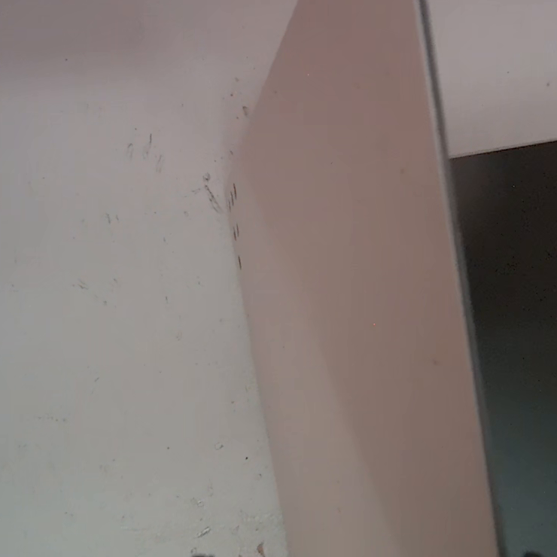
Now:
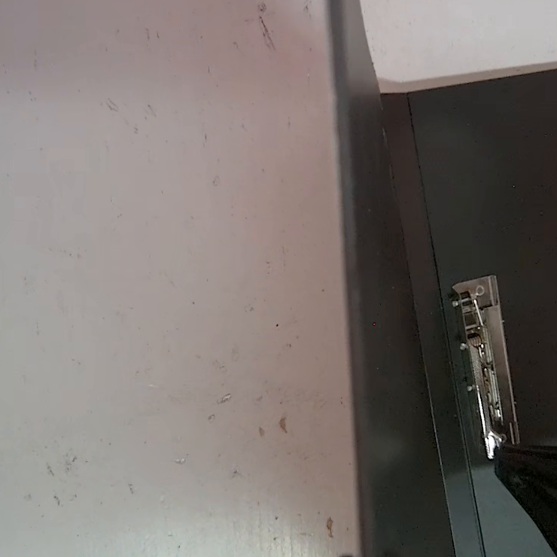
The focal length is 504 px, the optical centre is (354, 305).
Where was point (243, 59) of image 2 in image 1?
[197, 230]
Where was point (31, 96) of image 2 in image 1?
[20, 290]
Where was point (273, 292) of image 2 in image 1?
[240, 430]
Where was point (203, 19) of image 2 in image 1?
[160, 202]
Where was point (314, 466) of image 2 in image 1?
out of view
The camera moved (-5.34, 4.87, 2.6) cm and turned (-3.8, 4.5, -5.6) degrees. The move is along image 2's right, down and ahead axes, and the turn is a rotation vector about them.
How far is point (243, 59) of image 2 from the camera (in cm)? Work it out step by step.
In image 1: (197, 230)
Lens distortion: small, but non-square pixels can throw off triangulation
Depth ≈ 26.3 cm
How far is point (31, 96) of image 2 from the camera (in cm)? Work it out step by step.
In image 1: (20, 290)
Lens distortion: small, but non-square pixels can throw off triangulation
Depth ≈ 24.2 cm
